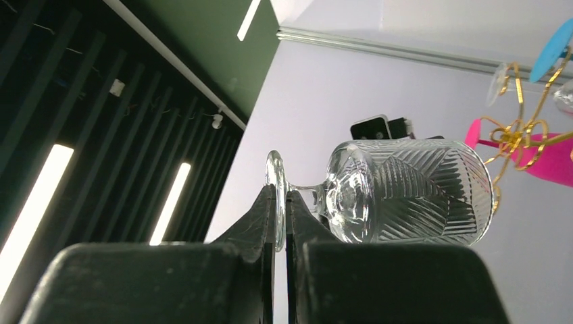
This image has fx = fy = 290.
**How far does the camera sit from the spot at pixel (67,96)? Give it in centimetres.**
140.5 centimetres.

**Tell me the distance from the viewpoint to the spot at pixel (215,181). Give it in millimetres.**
2755 millimetres.

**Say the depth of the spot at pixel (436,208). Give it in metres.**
0.144 metres.

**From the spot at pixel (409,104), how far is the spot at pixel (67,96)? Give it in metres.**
1.540 metres.

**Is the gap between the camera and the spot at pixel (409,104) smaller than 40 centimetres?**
Nope.

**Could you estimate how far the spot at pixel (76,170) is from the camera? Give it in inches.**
64.9 inches.

